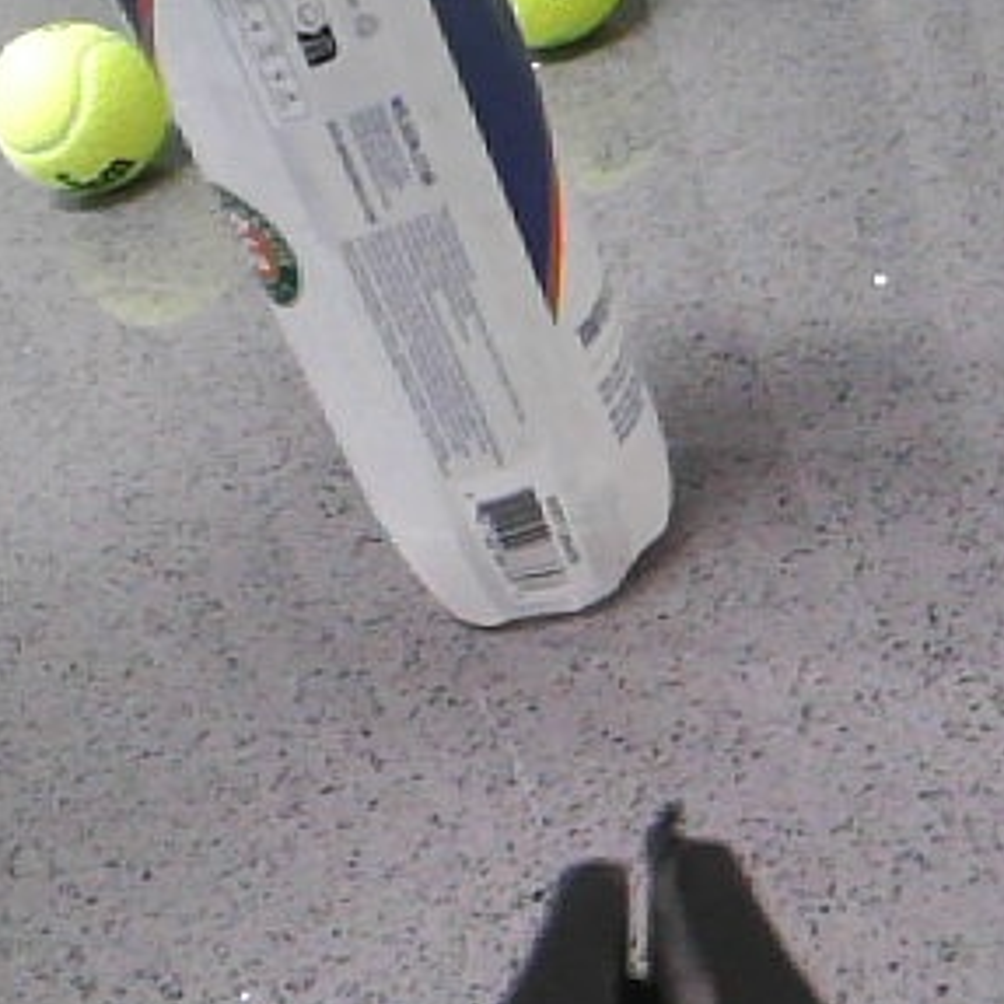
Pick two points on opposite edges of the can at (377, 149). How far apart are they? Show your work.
Actual span ≈ 6.7 cm
Edges: (230, 224), (533, 71)
Span in pixels = √((533 - 230)² + (224 - 71)²) = 339 px
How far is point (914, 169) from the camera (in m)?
0.536
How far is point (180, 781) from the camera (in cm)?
41.3
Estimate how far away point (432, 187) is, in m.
0.332
